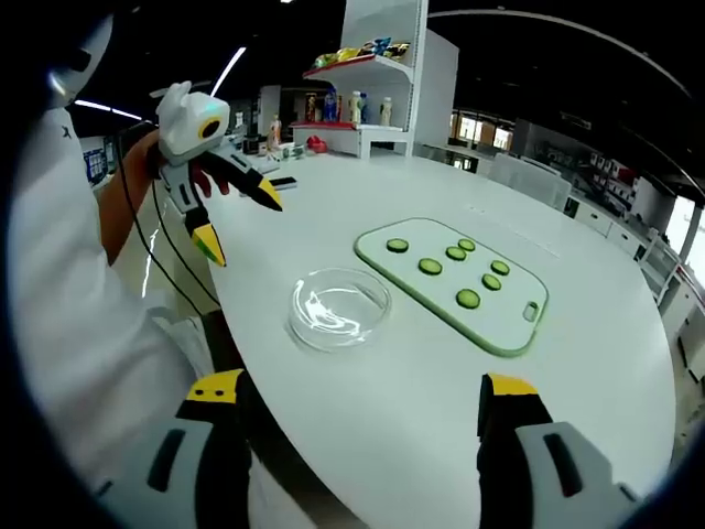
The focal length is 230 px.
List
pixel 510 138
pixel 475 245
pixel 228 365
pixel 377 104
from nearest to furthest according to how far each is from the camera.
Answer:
1. pixel 228 365
2. pixel 475 245
3. pixel 377 104
4. pixel 510 138

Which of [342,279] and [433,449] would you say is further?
[342,279]

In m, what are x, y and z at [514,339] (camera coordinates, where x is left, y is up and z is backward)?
(-0.166, -0.081, -0.209)

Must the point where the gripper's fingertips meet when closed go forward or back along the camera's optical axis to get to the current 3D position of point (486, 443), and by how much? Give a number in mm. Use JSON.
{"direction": "back", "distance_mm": 74}

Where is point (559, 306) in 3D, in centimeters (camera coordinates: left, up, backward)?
(-29.2, -6.1, -25.5)

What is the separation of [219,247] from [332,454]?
8.07 inches

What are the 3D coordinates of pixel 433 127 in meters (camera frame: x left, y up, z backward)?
(-0.927, 1.863, -2.630)

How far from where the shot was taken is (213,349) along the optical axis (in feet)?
0.970

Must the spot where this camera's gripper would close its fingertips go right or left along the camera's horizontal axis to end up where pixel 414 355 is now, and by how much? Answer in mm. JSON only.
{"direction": "right", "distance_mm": 36}

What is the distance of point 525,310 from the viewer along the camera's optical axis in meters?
0.248

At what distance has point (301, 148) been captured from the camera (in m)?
0.953

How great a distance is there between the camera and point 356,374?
0.605ft

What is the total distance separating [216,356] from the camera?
28.7cm

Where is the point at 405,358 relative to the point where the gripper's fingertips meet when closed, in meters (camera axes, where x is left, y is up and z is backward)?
(-0.027, -0.029, -0.072)

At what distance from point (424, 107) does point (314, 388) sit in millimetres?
3141

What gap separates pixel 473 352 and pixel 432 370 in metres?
0.052

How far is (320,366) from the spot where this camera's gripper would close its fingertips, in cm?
8.4

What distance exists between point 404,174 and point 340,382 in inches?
29.75

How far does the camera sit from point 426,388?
0.571 feet

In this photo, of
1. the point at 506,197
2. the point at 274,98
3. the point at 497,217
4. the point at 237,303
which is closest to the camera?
the point at 237,303

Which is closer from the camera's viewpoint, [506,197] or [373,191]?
[373,191]

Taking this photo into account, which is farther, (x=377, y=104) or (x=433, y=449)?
(x=377, y=104)

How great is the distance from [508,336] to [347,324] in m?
0.177

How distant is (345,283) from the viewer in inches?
11.00

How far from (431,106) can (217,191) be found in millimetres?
2929

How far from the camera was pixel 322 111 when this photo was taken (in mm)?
1190

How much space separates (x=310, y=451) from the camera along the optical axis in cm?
12.5
